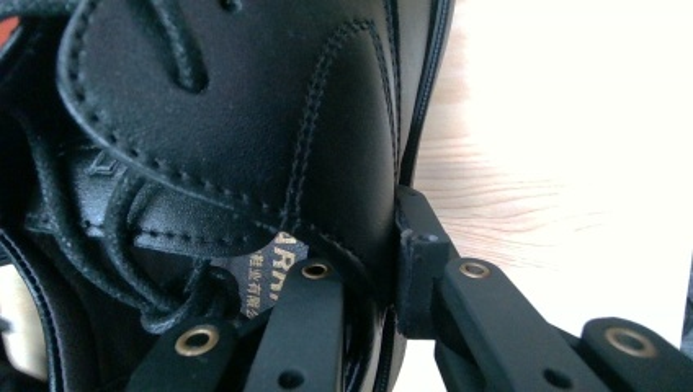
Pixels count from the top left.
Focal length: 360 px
Please tell me the depth of the wooden table at (492, 196) as seen from the camera.

22.2 centimetres.

Depth of the spot at (500, 240) from the viewer?

22.5 centimetres.

the spot at (210, 128) further from lens than the spot at (383, 286)
(yes/no)

No.

